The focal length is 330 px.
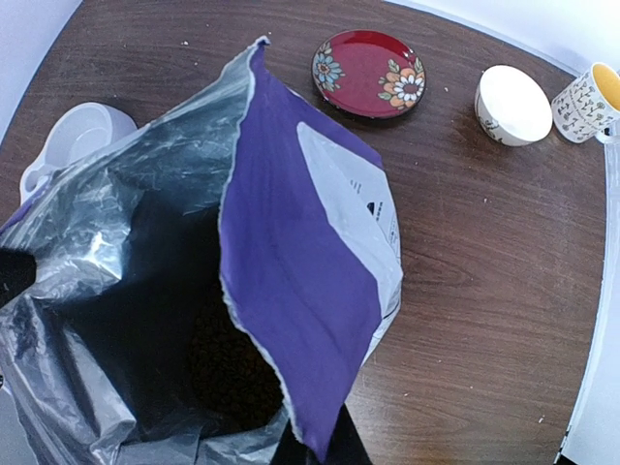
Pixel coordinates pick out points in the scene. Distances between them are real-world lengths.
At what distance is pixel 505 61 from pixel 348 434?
23.23 inches

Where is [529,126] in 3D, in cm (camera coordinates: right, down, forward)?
(28.2, -13.6, 35.4)

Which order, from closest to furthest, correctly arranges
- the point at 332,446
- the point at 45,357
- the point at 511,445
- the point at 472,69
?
1. the point at 332,446
2. the point at 45,357
3. the point at 511,445
4. the point at 472,69

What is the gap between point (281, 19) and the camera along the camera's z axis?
45.1 centimetres

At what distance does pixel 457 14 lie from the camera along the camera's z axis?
1.491ft

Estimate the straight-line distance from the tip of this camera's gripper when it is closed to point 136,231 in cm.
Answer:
11.5

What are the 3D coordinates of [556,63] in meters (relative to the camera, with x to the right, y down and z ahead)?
(0.454, -0.313, 0.446)

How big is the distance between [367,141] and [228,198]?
36.3cm

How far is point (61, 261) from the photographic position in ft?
0.37

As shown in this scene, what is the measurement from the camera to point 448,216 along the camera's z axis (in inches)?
15.57

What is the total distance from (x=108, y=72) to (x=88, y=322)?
490mm

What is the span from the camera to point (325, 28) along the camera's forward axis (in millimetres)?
447

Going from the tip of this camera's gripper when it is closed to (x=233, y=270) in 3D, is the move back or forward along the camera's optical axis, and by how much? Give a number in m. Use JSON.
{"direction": "back", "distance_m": 0.020}

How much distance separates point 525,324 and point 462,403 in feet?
0.45

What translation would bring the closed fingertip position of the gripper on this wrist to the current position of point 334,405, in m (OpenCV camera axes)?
(0.004, -0.007, -0.012)

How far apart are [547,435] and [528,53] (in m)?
0.64

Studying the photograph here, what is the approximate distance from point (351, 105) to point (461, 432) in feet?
1.50

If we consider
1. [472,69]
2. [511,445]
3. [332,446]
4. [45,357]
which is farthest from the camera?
[472,69]

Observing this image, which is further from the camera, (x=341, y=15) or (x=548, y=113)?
(x=341, y=15)

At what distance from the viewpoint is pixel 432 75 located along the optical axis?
43.2 cm

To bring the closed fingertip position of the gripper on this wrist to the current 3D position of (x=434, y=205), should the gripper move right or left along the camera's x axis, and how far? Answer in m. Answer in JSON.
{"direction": "right", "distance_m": 0.149}

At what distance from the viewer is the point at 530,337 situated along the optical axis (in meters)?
0.37

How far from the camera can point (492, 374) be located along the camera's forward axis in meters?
0.36

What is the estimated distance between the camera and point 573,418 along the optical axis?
342mm

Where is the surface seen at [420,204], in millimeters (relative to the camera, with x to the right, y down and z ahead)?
(133, -31, 398)

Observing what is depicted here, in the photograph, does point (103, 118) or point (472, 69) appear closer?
point (103, 118)

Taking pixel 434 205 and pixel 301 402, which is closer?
pixel 301 402
